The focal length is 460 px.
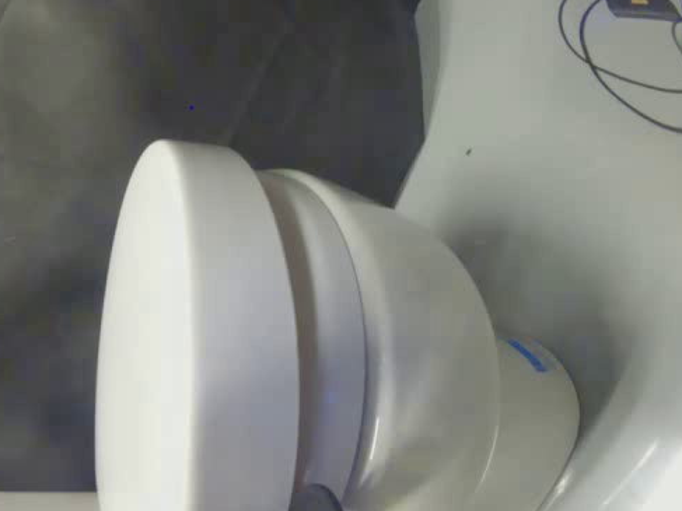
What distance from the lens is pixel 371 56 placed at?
2.436 ft

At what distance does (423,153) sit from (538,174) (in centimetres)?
27.1

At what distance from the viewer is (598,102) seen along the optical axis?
60.2 centimetres

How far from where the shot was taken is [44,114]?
1.677 ft

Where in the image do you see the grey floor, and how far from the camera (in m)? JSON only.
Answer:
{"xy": [615, 263], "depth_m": 0.519}

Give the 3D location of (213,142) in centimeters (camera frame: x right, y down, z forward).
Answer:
(-17.7, -20.0, 64.6)

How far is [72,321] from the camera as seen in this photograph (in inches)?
24.45

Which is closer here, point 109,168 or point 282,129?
point 109,168

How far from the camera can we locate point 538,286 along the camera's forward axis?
605mm

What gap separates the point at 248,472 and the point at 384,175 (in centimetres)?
75.5

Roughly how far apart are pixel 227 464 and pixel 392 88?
2.610 feet

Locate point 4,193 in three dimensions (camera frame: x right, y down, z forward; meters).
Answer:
(-0.450, -0.131, 0.515)

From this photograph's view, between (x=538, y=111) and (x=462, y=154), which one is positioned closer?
(x=538, y=111)

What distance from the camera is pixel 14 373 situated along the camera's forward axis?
1.929 ft

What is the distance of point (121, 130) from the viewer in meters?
0.573

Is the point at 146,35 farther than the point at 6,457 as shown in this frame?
No

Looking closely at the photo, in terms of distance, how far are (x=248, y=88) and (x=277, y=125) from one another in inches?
3.22

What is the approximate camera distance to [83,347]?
25.25 inches

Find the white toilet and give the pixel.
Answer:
[433, 347]
